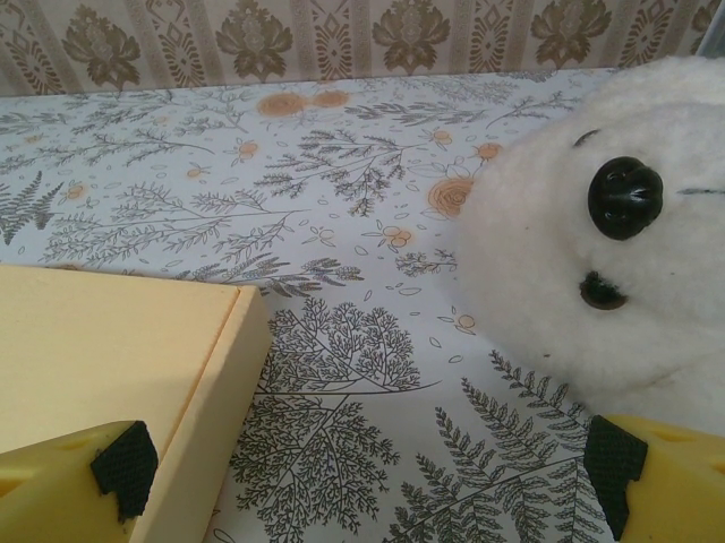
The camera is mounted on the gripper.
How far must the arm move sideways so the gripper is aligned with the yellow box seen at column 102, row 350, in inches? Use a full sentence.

Laterally, the yellow box seen at column 102, row 350 lies away from the gripper tips by 3.8 inches left.

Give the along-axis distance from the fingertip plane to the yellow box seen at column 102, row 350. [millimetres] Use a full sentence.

Looking down the gripper's axis, the fingertips are behind the yellow box seen at column 102, row 350 by 62 millimetres.

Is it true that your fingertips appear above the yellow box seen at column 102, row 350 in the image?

No.

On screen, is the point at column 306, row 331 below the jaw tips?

No.

